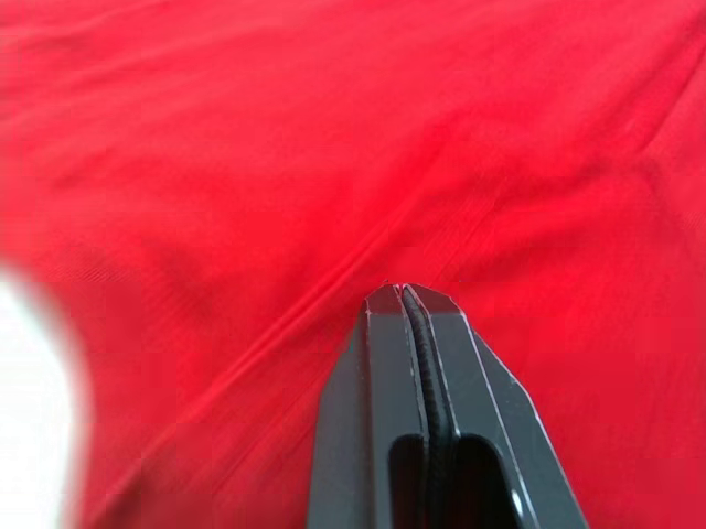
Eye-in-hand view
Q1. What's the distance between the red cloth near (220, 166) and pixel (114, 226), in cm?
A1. 3.4 centimeters

